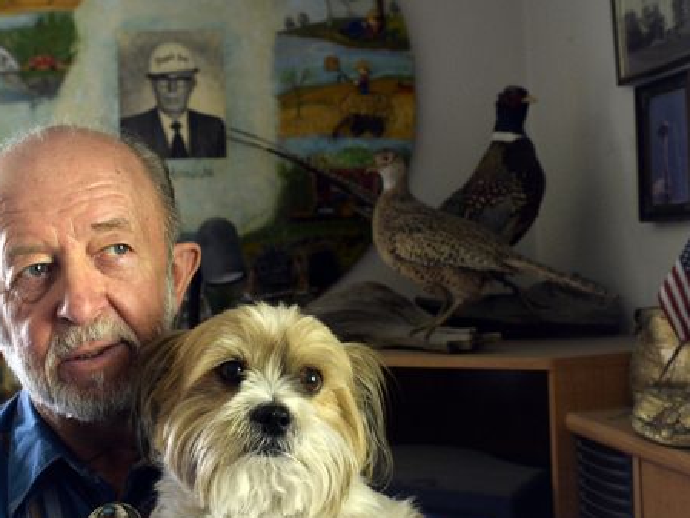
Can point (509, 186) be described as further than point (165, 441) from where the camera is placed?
Yes

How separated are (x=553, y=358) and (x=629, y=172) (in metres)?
0.68

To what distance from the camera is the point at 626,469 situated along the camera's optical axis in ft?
5.39

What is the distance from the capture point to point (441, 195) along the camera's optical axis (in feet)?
9.84

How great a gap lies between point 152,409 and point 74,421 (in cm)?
21

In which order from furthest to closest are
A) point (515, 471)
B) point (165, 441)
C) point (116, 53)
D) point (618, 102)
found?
1. point (116, 53)
2. point (618, 102)
3. point (515, 471)
4. point (165, 441)

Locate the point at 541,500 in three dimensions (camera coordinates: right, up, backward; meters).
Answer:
(0.40, -0.49, -1.97)

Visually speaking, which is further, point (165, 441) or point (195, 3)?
point (195, 3)

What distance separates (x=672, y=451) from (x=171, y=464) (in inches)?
30.3

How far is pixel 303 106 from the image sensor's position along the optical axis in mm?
2930

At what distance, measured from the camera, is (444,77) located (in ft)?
9.87

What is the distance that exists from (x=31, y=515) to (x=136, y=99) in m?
1.82

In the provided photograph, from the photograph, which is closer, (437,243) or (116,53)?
(437,243)

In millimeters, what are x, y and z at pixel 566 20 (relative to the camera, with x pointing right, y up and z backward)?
(625, 674, -2724)

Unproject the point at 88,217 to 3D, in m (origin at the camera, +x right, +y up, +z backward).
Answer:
(-0.33, 0.05, -1.24)

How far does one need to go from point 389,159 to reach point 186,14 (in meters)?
0.99

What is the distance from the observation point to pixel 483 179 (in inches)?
95.1

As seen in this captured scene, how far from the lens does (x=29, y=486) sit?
1233 millimetres

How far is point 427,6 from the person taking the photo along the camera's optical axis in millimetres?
3006

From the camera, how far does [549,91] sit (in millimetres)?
2857

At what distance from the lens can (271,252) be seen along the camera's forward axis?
2.90 metres

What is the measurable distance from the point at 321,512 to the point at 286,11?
6.92 ft

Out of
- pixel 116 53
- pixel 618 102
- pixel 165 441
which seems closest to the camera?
pixel 165 441
